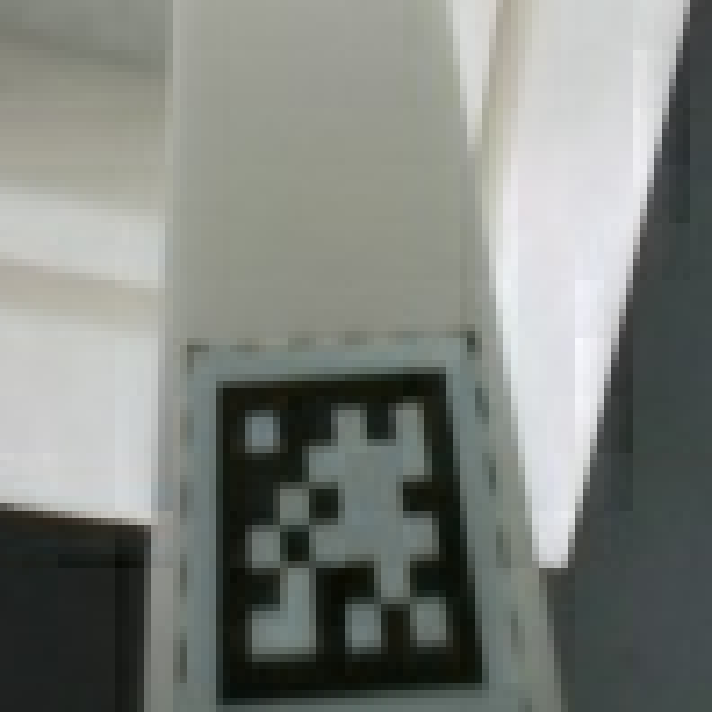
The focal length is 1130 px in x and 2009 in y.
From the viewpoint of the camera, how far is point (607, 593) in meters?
0.225

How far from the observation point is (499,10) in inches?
6.09

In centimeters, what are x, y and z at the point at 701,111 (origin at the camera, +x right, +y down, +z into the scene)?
(5.7, -2.3, 19.1)

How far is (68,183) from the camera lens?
0.537 ft

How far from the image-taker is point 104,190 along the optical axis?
165mm

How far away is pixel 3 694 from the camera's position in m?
0.221

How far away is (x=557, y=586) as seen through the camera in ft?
0.734

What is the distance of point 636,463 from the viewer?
0.214 meters

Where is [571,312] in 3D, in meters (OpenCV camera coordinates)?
(0.032, -0.004, 0.170)

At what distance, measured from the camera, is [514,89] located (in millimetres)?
158

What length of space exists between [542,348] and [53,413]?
0.243 feet

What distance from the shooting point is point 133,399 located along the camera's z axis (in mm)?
171

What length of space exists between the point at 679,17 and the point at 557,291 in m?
0.028

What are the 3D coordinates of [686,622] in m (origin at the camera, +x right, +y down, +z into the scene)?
(0.065, 0.030, 0.229)
